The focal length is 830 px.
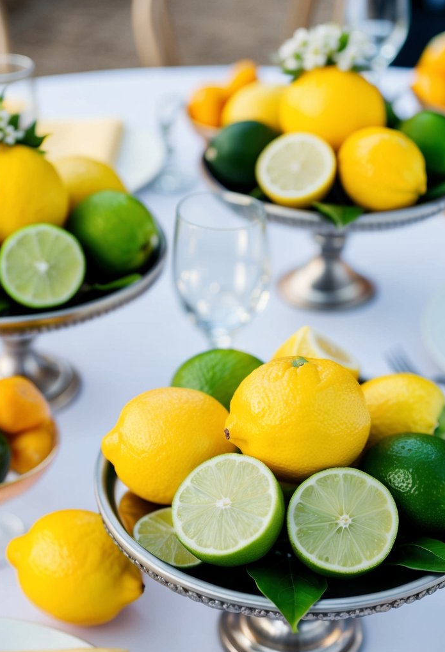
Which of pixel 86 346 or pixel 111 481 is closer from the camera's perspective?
pixel 111 481

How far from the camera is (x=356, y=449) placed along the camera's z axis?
554 millimetres

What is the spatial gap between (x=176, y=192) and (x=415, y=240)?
356 mm

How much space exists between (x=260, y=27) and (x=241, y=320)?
3779mm

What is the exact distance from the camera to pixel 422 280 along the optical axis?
3.61 ft

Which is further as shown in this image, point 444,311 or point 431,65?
point 431,65

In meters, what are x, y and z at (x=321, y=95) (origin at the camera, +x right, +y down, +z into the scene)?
(0.12, -0.27, 0.97)

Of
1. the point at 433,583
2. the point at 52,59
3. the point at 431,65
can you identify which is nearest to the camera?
the point at 433,583

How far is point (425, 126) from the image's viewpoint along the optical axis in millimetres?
976

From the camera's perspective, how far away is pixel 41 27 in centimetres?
412

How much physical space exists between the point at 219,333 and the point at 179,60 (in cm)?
124

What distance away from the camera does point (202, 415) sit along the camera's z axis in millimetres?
569

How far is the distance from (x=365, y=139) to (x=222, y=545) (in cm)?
56

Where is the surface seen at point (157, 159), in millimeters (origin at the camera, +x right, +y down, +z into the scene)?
(-100, -255, 1272)

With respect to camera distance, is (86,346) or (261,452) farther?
(86,346)

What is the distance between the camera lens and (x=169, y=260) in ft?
3.66

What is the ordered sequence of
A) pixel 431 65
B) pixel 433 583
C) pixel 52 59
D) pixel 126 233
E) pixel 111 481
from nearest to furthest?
pixel 433 583, pixel 111 481, pixel 126 233, pixel 431 65, pixel 52 59

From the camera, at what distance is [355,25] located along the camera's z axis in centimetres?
144

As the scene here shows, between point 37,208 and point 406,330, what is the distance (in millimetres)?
460

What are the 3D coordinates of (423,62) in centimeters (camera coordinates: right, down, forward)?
(31, -41, 129)

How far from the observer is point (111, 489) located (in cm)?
61

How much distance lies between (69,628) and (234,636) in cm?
13

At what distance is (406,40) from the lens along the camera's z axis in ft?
8.58
